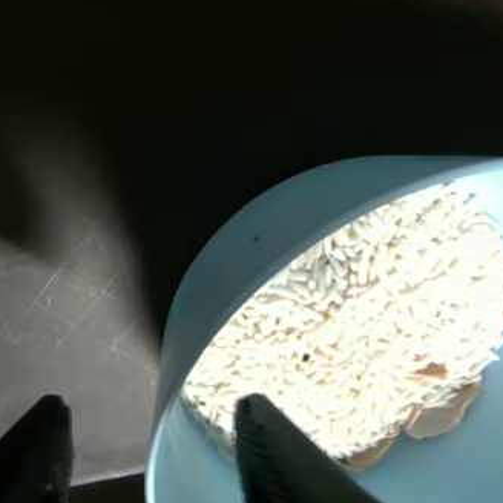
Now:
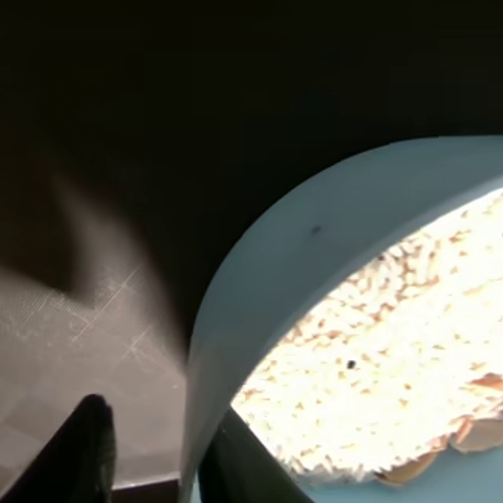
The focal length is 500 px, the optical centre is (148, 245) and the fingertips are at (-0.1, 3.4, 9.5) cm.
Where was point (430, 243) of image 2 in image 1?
[369, 248]
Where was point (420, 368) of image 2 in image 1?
[368, 360]
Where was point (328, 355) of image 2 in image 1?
[285, 349]
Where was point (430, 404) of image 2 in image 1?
[380, 392]
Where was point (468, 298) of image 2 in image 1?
[406, 296]
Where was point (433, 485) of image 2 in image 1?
[391, 470]
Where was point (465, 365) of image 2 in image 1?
[409, 357]
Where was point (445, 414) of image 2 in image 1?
[395, 402]
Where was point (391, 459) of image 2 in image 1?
[351, 445]
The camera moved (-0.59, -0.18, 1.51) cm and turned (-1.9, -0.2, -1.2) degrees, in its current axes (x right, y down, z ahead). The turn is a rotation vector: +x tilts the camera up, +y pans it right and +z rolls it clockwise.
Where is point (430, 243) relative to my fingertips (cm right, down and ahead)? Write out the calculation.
Same point in image 1: (369, 248)
Lens distortion: small
With the camera's turn undone = (369, 248) rotated by (1.9, 0.2, 1.2) degrees = (371, 236)
Disparity in x = 371 − 430 = -59 px
Pixels from centre = 371 − 148 = 223 px
Depth = (focal length × move right − pixels from centre × move ahead) ÷ disparity = (500 × (-0.59) − 223 × 1.51) ÷ (-59) = (-295 − 336.73) ÷ (-59) = -631.73 ÷ (-59) = 10.7 cm
Right of the camera = (x − centre x) × depth ÷ focal length = (430 − 148) × 10.7 ÷ 500 = 6.0 cm
Down from the camera = (y − centre y) × depth ÷ focal length = (243 − 245) × 10.7 ÷ 500 = 0.0 cm
Offset = (right, down, depth) − fingertips = (6.0, 0.0, 10.7) − (-0.1, 3.4, 9.5) = (6.1, -3.4, 1.2) cm
If I closed now, would that point be between the fingertips? no
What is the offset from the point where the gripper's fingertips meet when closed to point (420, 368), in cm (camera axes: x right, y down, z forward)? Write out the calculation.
Same point in image 1: (368, 360)
Lens distortion: small
With the camera's turn undone = (368, 360) rotated by (1.9, 0.2, 1.2) degrees = (366, 347)
Disparity in x = 366 − 420 = -54 px
Pixels from centre = 366 − 148 = 218 px
Depth = (focal length × move right − pixels from centre × move ahead) ÷ disparity = (500 × (-0.59) − 218 × 1.51) ÷ (-54) = (-295 − 329.18) ÷ (-54) = -624.18 ÷ (-54) = 11.6 cm
Right of the camera = (x − centre x) × depth ÷ focal length = (420 − 148) × 11.6 ÷ 500 = 6.3 cm
Down from the camera = (y − centre y) × depth ÷ focal length = (368 − 245) × 11.6 ÷ 500 = 2.9 cm
Offset = (right, down, depth) − fingertips = (6.3, 2.9, 11.6) − (-0.1, 3.4, 9.5) = (6.4, -0.5, 2.1) cm
If I closed now, would that point be between the fingertips? no
